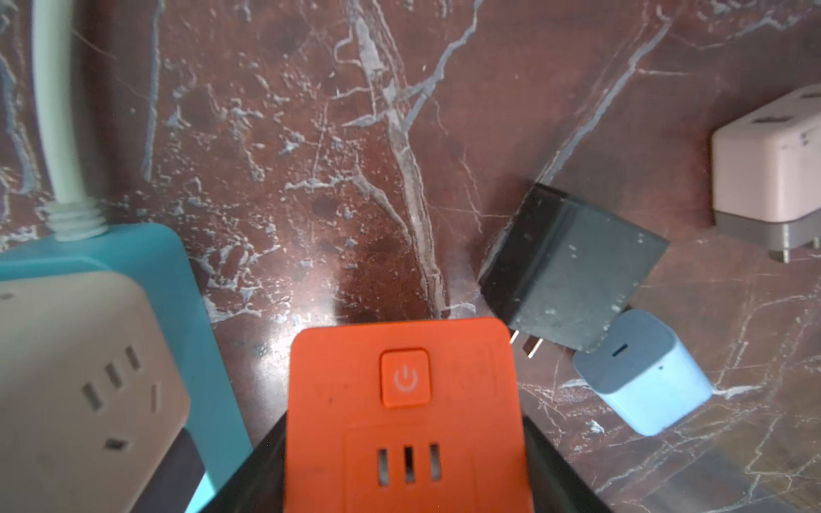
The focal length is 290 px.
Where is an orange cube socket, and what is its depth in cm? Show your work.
Location: (404, 399)
Edges: (287, 415), (521, 415)
Size in the image = 521 − 287 = 234 px
Physical size ≈ 5.9 cm
Depth = focal length × physical size ÷ size in the image = 290 × 5.9 ÷ 234 = 7.3 cm
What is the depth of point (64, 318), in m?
0.067
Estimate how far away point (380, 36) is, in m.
0.098
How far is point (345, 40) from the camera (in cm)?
9.8
